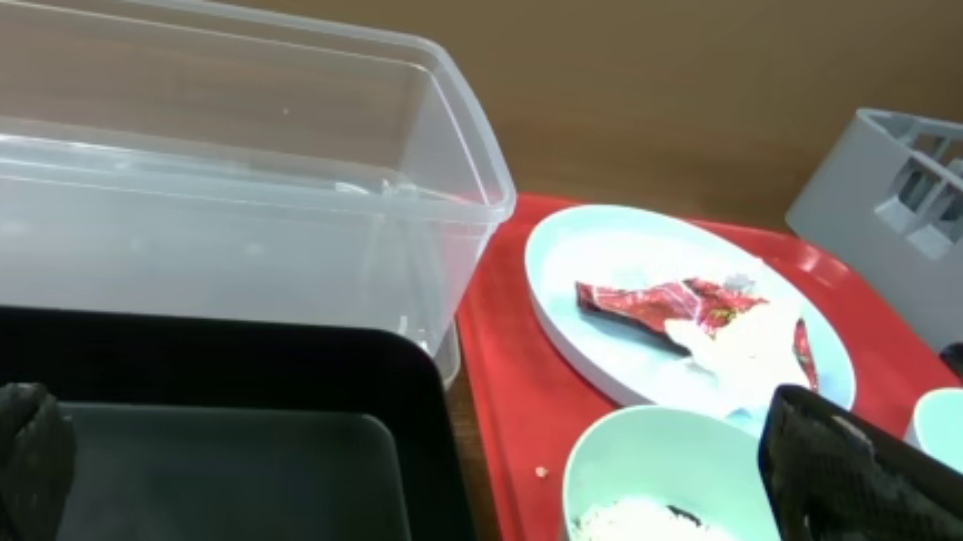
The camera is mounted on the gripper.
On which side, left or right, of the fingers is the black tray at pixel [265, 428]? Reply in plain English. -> Left, judging by the image.
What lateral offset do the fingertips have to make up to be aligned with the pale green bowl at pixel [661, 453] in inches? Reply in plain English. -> 3.9 inches to the right.
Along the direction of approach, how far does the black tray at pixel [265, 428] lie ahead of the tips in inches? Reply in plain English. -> 5.6 inches from the fingertips.
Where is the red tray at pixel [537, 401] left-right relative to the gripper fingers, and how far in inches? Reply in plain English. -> Close to 2.2 inches to the right.
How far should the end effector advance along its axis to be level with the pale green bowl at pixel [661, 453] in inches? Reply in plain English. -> Approx. 5.6 inches.
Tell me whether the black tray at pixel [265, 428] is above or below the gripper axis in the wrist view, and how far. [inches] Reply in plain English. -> 5.9 inches down in the wrist view.
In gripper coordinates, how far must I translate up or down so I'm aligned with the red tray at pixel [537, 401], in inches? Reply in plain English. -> Move 6.9 inches down.
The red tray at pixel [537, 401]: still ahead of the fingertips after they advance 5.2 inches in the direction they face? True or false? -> true
